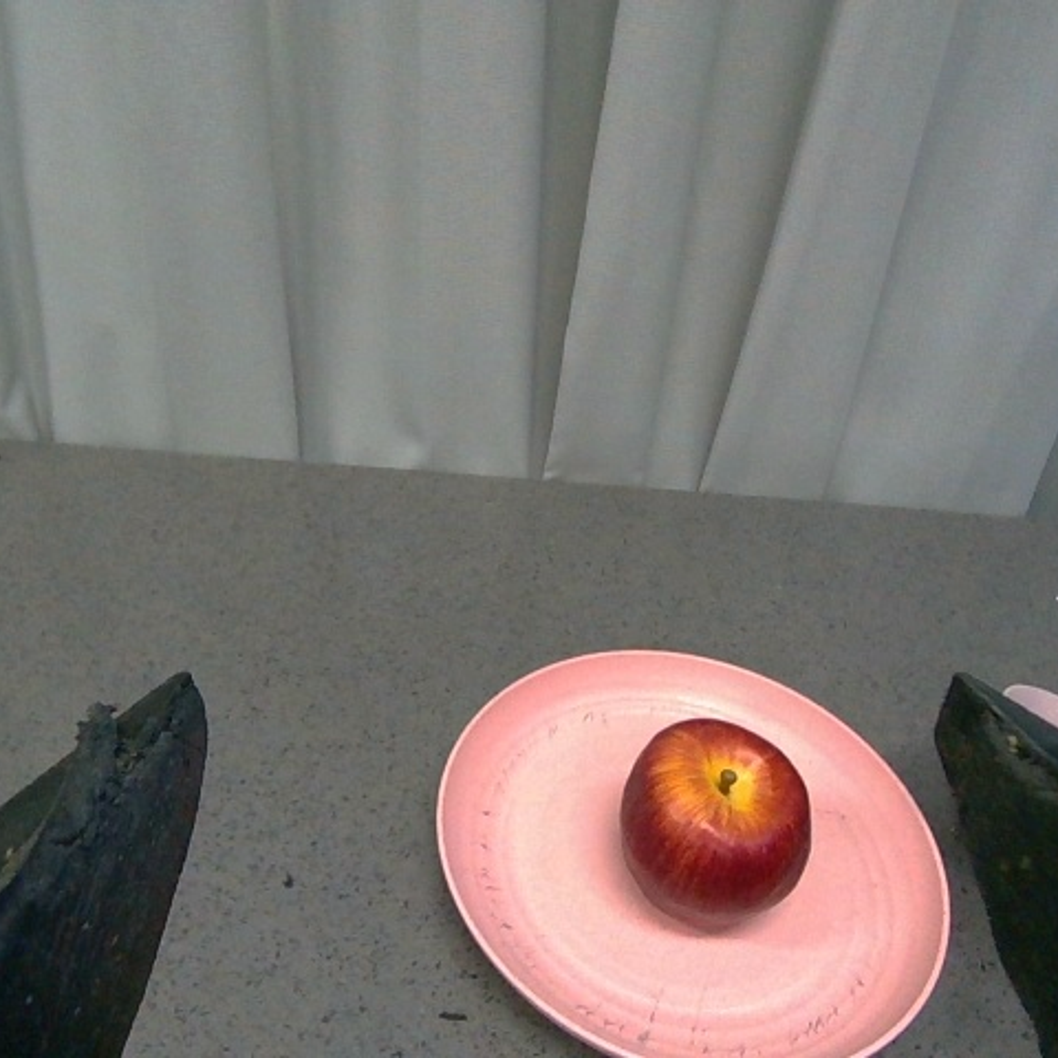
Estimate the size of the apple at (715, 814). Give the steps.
Actual size: about 8.4 cm
Endpoints: (715, 719), (715, 929)
Size in the image = 929 - 719 = 210 px
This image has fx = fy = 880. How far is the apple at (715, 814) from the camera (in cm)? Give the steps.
Distance from the camera = focal length * actual size / size in the image = 880 * 8.4 / 210 = 35.2 cm
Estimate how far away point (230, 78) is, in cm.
56.4
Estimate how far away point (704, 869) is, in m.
0.34
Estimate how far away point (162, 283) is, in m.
0.65
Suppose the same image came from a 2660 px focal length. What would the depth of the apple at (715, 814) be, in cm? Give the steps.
Distance from the camera = focal length * actual size / size in the image = 2660 * 8.4 / 210 = 106.4 cm
